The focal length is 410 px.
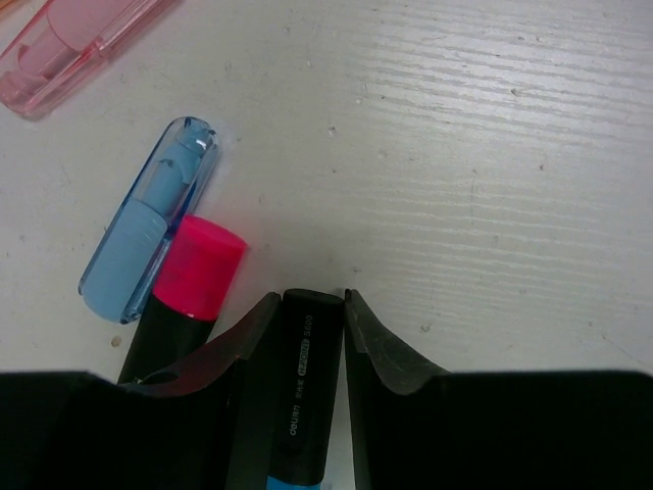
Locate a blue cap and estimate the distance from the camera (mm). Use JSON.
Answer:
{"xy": [148, 235], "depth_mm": 151}

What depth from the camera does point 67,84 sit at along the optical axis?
157 millimetres

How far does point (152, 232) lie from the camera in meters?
0.15

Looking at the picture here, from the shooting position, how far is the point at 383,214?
15.2 cm

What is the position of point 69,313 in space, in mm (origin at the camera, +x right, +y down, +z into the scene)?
(-112, 29, 174)

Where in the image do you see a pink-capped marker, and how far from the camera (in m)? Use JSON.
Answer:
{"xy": [189, 281], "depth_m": 0.149}

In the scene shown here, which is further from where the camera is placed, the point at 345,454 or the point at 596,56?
the point at 345,454

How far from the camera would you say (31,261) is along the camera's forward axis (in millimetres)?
172

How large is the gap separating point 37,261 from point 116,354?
52mm

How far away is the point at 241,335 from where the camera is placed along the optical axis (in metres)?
0.10

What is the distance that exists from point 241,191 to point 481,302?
10.1 cm

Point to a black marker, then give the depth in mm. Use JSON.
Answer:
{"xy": [301, 399], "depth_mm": 136}

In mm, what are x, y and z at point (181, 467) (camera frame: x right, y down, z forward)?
(-20, 30, 55)

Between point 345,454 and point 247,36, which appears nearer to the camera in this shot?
point 247,36

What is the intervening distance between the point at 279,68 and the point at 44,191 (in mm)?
110

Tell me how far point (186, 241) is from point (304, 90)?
2.78 inches

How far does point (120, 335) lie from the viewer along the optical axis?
17.3 centimetres

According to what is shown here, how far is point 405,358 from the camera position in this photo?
0.275ft

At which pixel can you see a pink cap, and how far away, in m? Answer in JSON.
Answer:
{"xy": [71, 42], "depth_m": 0.147}

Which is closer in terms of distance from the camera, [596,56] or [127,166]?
[596,56]

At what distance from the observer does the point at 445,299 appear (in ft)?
0.50
